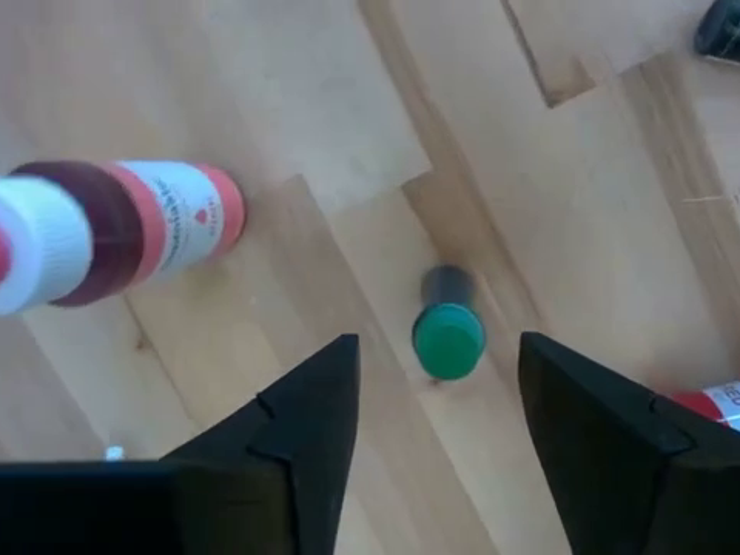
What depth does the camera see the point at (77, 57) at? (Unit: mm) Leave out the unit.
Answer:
189
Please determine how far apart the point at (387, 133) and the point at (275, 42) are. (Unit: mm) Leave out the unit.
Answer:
50
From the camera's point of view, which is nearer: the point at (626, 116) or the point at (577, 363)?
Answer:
point at (577, 363)
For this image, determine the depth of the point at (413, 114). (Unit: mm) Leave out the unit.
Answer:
175
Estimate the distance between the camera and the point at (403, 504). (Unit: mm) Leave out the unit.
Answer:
207
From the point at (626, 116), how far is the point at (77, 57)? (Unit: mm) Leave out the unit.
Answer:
197
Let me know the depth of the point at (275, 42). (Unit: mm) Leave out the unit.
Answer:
178
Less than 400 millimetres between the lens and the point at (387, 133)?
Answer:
yes
